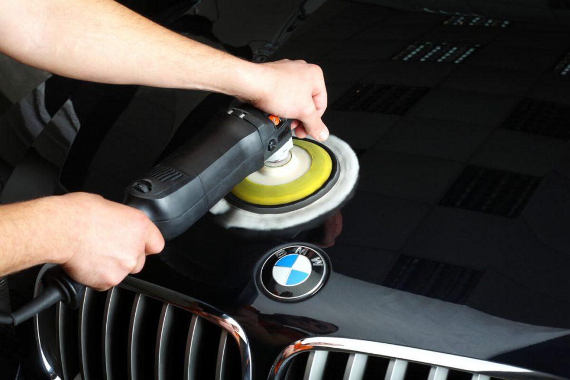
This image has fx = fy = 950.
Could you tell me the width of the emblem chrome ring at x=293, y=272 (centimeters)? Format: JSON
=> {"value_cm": 8}
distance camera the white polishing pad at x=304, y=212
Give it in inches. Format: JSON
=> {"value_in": 44}
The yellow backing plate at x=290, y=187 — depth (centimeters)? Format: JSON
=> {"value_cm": 114}
